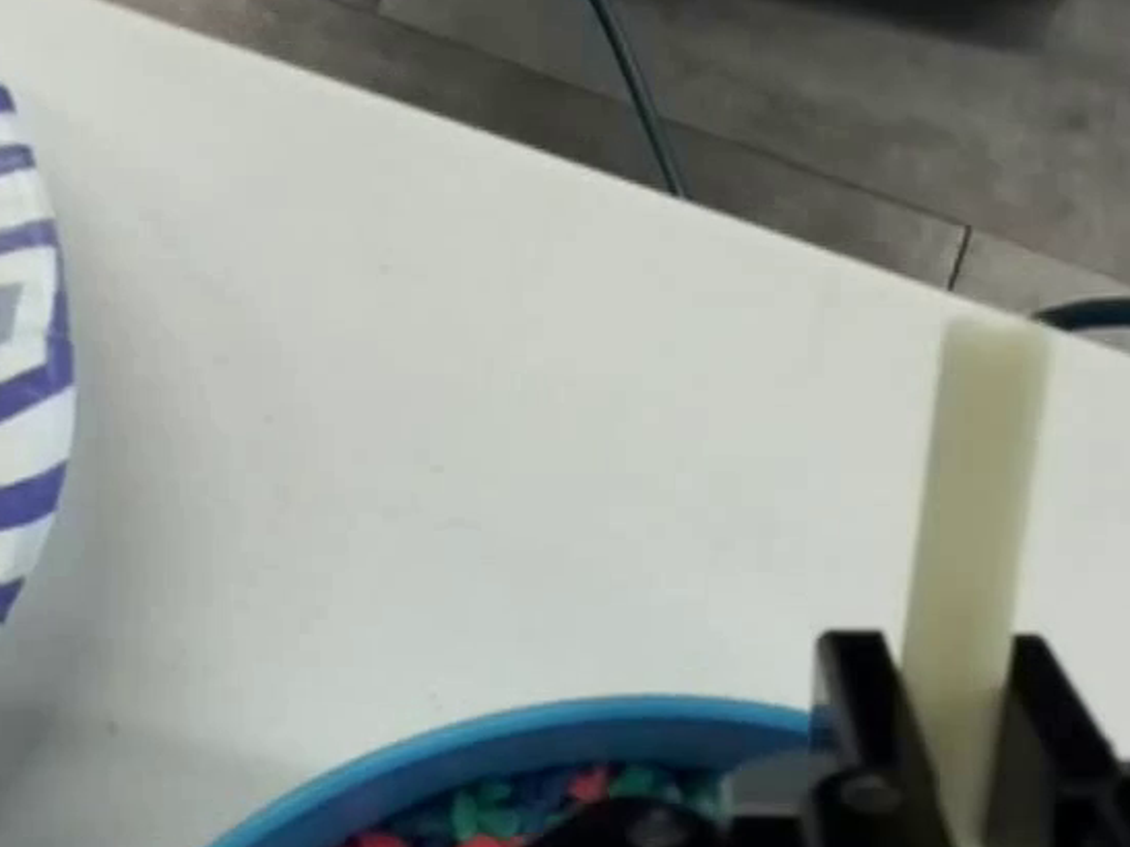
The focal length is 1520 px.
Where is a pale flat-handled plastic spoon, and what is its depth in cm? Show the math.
Location: (986, 422)
Endpoints: (907, 580), (1019, 596)
Size in pixels = √((1019 − 907)² + (596 − 580)²) = 113 px
Actual size ≈ 1.1 cm
Distance from the camera = focal length × actual size / size in pixels = 1520 × 1.1 / 113 = 14.8 cm
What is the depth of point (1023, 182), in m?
1.129
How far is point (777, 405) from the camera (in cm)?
25.4
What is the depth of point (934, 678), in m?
0.156
